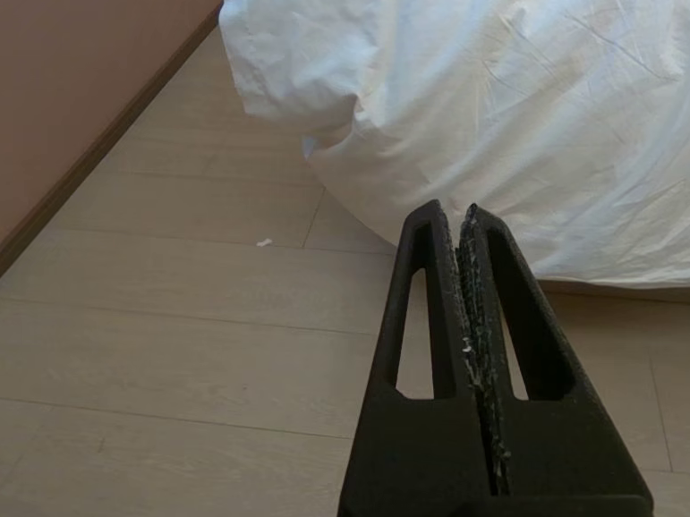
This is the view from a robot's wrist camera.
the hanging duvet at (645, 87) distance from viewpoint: 62.6cm
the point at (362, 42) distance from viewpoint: 70.0cm
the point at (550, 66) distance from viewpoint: 64.6cm
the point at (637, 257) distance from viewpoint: 68.4cm
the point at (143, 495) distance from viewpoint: 86.3cm
